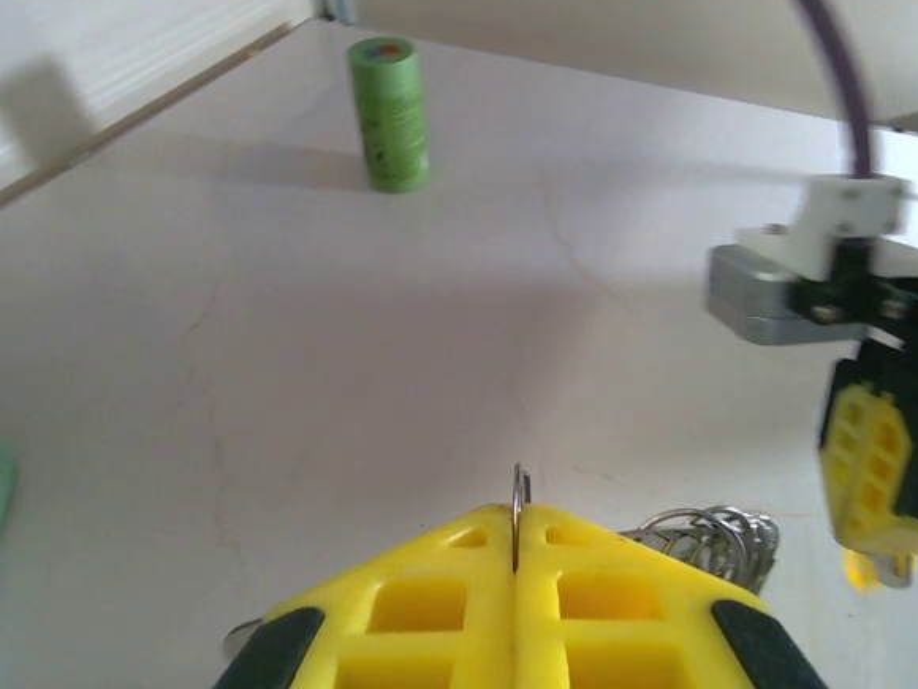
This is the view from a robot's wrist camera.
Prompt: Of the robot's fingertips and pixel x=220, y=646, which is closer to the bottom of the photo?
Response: pixel x=220, y=646

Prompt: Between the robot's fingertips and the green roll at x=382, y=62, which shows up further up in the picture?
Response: the green roll at x=382, y=62

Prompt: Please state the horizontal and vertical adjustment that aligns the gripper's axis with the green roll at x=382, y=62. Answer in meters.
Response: left: 0.091; up: 0.039

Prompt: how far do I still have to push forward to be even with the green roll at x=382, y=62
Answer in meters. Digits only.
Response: 0.389

